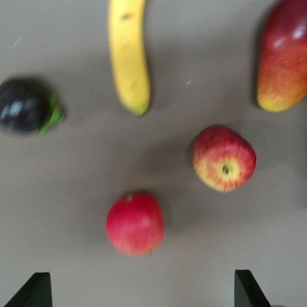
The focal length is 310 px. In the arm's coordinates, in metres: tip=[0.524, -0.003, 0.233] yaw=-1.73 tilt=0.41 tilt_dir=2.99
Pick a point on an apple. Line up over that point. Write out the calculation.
Apple: pixel (224, 159)
Spot straight below the gripper: (154, 115)
Gap right in the picture: about 0.078 m
Gap up in the picture: about -0.031 m
Picture right, in the arm's axes = (cos(yaw), sin(yaw)) = (cos(-1.73), sin(-1.73)) = (-0.159, -0.987)
Picture up, in the arm's axes = (-sin(yaw), cos(yaw)) = (0.987, -0.159)
Move = gap right * picture right + gap up * picture up = 0.078 * (-0.159, -0.987) + (-0.031) * (0.987, -0.159) = (-0.043, -0.072) m
Goal = tip + move = (0.524, -0.003) + (-0.043, -0.072) = (0.481, -0.075) m
Distance to move = sqrt((-0.043)^2 + (-0.072)^2) = 0.084 m
Lined up to begin with (within 0.02 m)? 0.084 >= 0.02, so no
